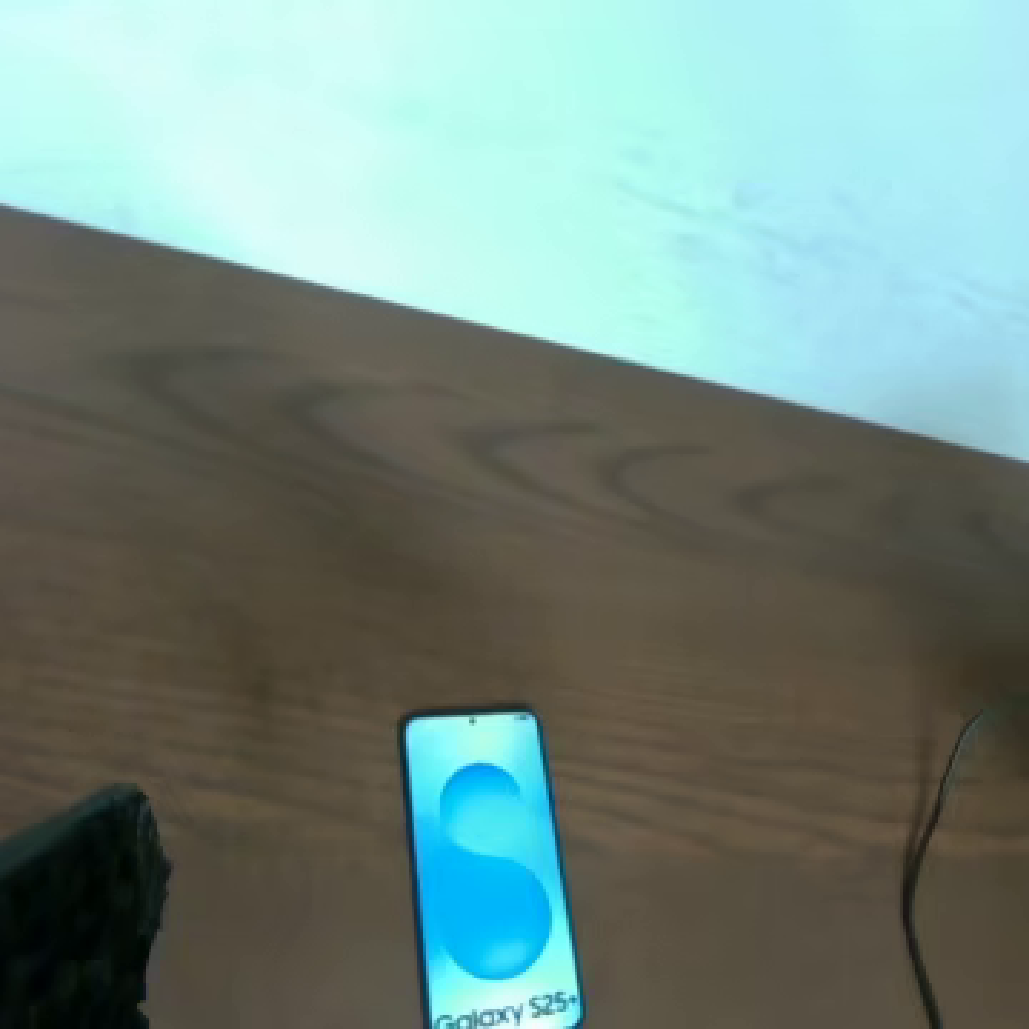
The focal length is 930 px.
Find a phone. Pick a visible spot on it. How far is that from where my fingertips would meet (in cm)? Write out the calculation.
Where the fingertips would meet: pixel (615, 844), depth ≈ 9.5 cm
Phone: pixel (498, 956), depth ≈ 43.7 cm
Ahead = object depth - fingertip depth = 43.7 - 9.5 = 34.2 cm
Right of the fingertips ≈ -5.9 cm
Down from the fingertips ≈ 17.4 cm
Distance = √(ahead² + right² + down²) = √(34.2² + (-5.9)² + 17.4²) = 38.8 cm
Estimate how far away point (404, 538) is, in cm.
53.6
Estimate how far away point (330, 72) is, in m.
0.48
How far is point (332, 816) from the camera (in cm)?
44.4
